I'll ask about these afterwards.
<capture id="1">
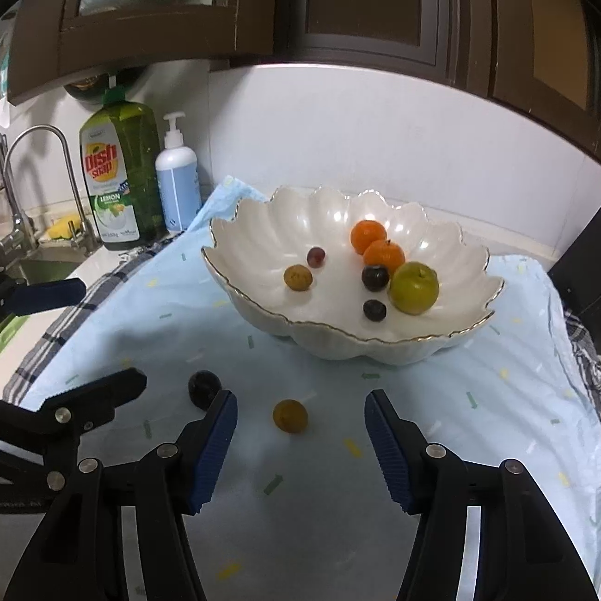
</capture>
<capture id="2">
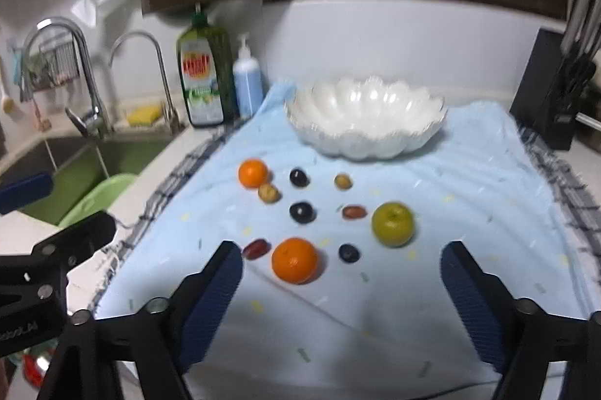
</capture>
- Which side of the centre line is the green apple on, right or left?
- right
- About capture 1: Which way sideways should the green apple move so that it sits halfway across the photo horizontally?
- left
